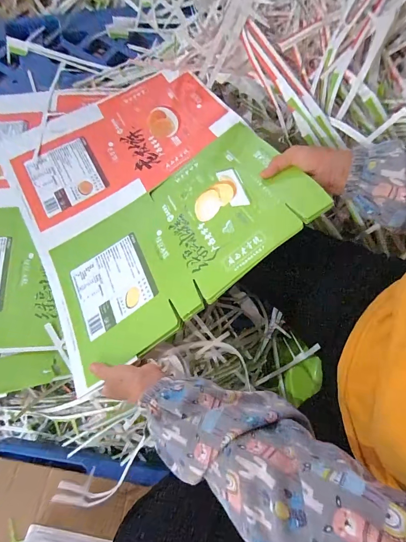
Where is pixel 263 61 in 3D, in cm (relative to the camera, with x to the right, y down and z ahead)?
(11.1, -38.4, 54.5)

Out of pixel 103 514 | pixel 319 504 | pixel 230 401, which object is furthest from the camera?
pixel 103 514

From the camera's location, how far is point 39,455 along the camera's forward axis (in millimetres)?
542

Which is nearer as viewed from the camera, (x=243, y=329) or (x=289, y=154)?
(x=289, y=154)

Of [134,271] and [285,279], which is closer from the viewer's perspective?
[134,271]

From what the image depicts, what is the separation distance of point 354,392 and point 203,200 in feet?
1.179

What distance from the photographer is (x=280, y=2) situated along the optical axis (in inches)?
24.34

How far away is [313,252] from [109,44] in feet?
2.857

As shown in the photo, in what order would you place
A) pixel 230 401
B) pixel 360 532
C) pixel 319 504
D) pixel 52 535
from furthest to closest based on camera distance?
pixel 52 535
pixel 230 401
pixel 319 504
pixel 360 532

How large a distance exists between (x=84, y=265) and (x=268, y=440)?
1.466 ft

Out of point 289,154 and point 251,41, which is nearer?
point 289,154

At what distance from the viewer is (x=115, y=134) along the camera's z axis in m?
0.679

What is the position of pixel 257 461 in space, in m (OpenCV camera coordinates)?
(0.050, 0.175, 0.252)

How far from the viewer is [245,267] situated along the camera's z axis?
394 millimetres

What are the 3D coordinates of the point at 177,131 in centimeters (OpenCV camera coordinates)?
(-5.5, -30.0, 64.0)

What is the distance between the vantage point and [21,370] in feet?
1.793

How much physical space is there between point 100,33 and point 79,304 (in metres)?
0.838

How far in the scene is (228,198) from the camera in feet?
1.543

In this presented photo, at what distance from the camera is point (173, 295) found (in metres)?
0.446

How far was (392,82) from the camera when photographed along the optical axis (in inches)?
22.90

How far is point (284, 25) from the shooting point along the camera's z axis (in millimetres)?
630

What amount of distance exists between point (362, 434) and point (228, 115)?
0.583 m

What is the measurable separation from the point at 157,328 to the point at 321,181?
326 millimetres
